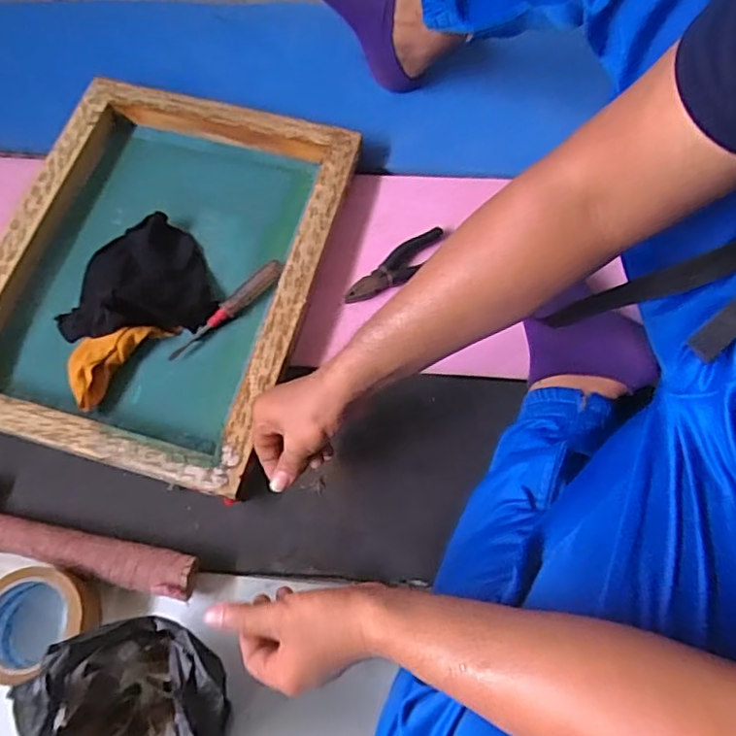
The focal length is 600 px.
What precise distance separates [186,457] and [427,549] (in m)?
0.26

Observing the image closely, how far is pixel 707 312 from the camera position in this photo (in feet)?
1.67

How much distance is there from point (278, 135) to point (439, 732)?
2.156ft

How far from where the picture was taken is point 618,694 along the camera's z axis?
0.34 metres

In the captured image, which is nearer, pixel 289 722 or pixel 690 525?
pixel 690 525

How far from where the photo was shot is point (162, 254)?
27.83 inches

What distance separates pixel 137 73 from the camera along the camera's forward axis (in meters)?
0.85

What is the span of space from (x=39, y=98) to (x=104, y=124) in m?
0.21

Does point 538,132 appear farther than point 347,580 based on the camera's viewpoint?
Yes

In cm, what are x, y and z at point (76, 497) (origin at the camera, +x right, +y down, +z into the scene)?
(-30.0, 13.3, 61.5)

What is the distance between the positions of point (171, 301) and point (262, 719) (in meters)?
0.44

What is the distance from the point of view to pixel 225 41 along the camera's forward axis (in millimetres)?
851

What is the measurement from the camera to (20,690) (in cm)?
43.1

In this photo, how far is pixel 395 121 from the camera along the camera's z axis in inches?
31.21

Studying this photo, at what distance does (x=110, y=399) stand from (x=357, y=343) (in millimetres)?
329

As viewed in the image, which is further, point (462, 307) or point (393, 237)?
point (393, 237)

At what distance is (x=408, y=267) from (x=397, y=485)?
252 mm

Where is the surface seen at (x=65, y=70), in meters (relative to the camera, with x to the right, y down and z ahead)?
(-0.434, -0.427, 0.860)

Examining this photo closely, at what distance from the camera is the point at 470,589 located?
491 millimetres

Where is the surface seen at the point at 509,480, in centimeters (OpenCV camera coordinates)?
(13.1, 10.4, 55.5)

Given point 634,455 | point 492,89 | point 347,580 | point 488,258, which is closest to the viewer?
point 488,258

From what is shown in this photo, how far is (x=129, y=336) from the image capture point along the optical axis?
663mm

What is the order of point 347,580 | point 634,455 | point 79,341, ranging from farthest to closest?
point 79,341, point 347,580, point 634,455
